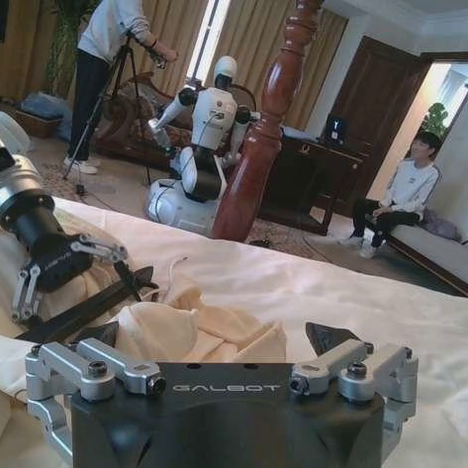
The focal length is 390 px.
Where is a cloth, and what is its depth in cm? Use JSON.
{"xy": [411, 185], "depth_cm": 343.3}
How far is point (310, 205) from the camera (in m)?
3.906
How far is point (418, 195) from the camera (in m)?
3.404
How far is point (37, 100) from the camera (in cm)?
376.6
